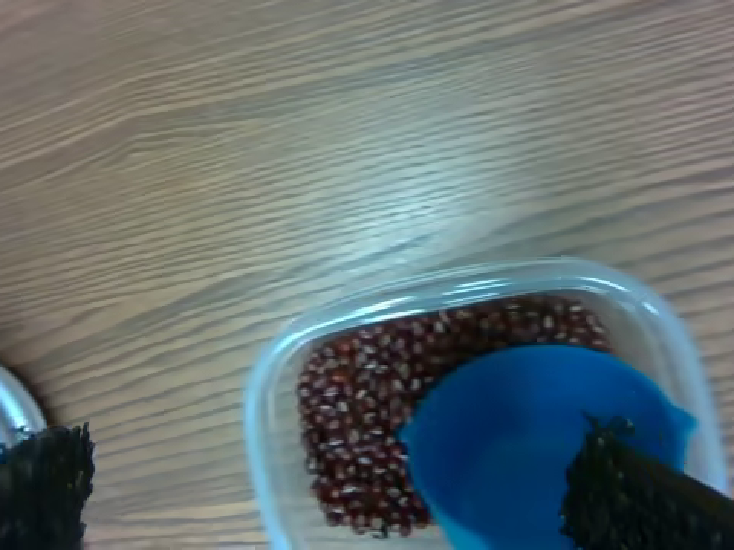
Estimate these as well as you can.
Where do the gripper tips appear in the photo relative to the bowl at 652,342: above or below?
In the photo, the gripper tips are below the bowl at 652,342.

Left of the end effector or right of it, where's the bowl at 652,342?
Should be right.

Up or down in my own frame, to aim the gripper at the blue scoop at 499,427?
Go down.

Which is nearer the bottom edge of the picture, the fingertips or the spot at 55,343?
The fingertips are closer to the bottom edge than the spot at 55,343.

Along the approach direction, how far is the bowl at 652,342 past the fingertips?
0.072 metres.

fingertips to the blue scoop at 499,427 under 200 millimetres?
Yes

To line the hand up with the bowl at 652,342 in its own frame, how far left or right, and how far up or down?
Shift 0.107 metres right and 0.020 metres down.

